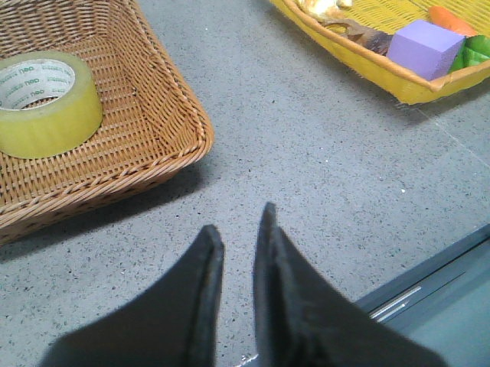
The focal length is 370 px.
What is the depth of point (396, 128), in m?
0.441
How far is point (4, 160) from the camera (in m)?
0.374
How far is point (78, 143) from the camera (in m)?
0.381
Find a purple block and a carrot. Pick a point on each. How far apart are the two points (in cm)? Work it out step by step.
Purple block: pixel (424, 47), depth ≈ 41.7 cm
Carrot: pixel (442, 18), depth ≈ 54.6 cm
Gap across the image ≈ 12.0 cm
Depth gap = 54.6 - 41.7 = 12.9 cm
Straight-line distance = √(gap across the image² + depth gap²) = √(12.0² + 12.9²) = 17.6 cm
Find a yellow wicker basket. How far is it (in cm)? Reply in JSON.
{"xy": [388, 15], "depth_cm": 60.7}
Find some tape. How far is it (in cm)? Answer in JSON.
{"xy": [48, 129], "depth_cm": 34.9}
